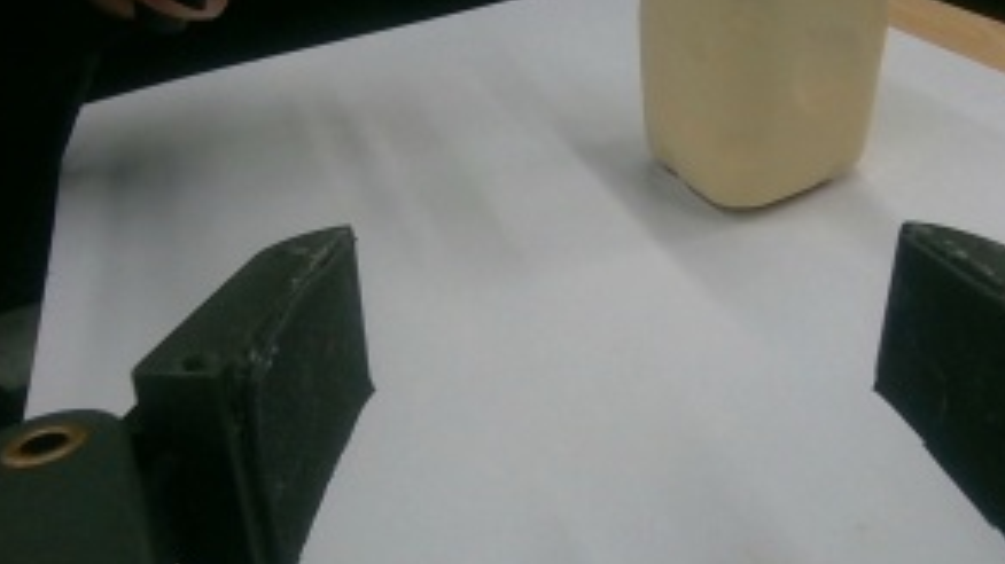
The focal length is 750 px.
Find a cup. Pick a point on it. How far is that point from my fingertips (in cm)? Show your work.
Where the fingertips would meet: pixel (629, 339), depth ≈ 11.2 cm
Cup: pixel (762, 46), depth ≈ 27.8 cm
Ahead = object depth − fingertip depth = 27.8 − 11.2 = 16.6 cm
Right of the fingertips ≈ 6.3 cm
Down from the fingertips ≈ -9.9 cm
Straight-line distance = √(ahead² + right² + down²) = √(16.6² + 6.3² + (-9.9)²) = 20.3 cm
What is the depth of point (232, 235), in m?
0.361
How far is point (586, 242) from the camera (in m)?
0.330
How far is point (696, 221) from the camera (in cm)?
33.4
